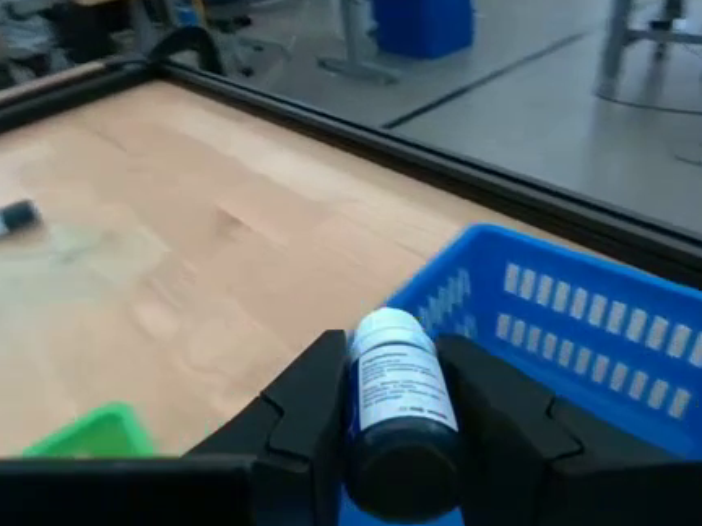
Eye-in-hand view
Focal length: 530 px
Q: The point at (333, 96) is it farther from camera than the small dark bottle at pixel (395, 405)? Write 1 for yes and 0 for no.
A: 1
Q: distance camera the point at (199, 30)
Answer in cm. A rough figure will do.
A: 67cm.
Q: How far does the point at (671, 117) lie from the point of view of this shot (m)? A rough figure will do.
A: 2.24m.
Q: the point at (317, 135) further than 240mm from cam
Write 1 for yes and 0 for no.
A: 1
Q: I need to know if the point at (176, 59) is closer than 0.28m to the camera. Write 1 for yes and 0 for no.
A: 0
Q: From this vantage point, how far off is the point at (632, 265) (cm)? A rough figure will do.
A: 27cm.
